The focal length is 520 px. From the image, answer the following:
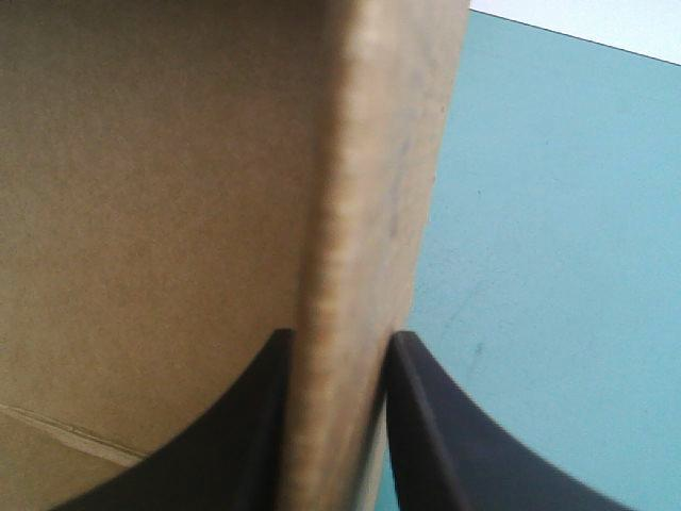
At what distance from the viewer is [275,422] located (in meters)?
0.084

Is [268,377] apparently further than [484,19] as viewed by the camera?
No

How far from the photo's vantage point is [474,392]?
1.395 ft

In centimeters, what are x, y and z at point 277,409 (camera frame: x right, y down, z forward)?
(-1.0, 2.9, 8.7)

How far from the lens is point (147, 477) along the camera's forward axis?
0.213 feet

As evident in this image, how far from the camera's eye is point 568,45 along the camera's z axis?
0.555 m

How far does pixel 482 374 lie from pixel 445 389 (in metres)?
0.363

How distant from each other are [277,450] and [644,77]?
0.585 m

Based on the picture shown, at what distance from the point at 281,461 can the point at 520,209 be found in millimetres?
439

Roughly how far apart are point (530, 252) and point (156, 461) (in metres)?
0.444

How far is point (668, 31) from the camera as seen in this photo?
1.801 ft

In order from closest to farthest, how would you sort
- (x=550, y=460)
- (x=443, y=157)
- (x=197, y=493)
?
1. (x=197, y=493)
2. (x=550, y=460)
3. (x=443, y=157)

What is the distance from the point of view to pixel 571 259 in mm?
466

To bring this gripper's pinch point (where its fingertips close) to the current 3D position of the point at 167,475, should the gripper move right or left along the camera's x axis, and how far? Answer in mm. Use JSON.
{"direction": "left", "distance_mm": 23}

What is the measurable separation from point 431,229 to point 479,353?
0.116m

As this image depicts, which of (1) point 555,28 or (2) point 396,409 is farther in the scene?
(1) point 555,28

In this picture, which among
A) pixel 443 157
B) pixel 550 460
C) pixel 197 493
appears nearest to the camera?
pixel 197 493

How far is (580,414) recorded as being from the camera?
0.417 m

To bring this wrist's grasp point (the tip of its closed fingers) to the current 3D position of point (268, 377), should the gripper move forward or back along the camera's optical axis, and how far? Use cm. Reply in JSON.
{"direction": "back", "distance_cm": 2.8}

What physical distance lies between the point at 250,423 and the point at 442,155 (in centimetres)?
45.4

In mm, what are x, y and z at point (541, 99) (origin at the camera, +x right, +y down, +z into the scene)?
(202, -131, 530)

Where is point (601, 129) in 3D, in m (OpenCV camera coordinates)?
(0.255, -0.099, 0.516)

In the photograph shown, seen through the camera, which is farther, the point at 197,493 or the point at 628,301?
the point at 628,301

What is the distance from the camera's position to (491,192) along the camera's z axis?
1.615 feet

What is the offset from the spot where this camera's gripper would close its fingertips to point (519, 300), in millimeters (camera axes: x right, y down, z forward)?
(153, 28, 331)

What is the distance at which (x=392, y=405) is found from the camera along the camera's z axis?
0.363 ft

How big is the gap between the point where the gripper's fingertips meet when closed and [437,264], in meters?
0.355
